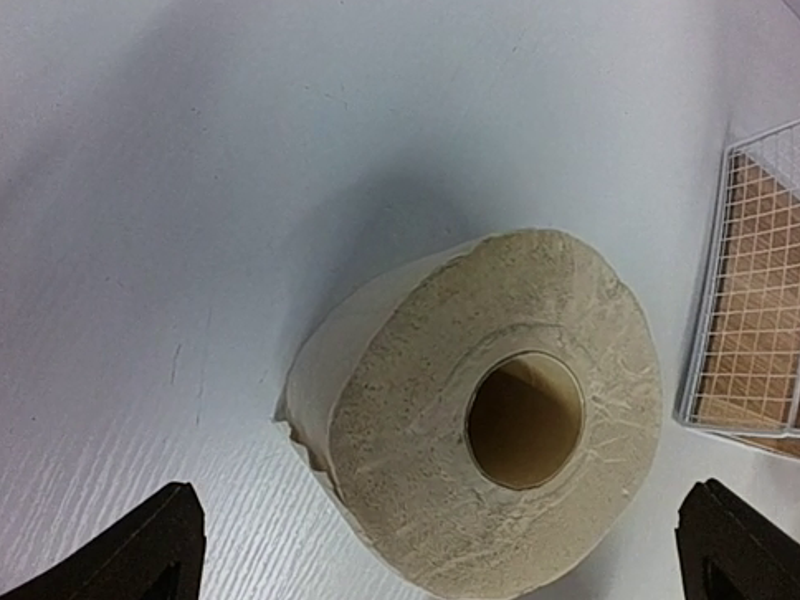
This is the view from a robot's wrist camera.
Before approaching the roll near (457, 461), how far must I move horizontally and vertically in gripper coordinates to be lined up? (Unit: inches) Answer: Right: 0.1 in, then down: 1.2 in.
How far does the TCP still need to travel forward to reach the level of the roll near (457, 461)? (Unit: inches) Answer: About 1.7 in.
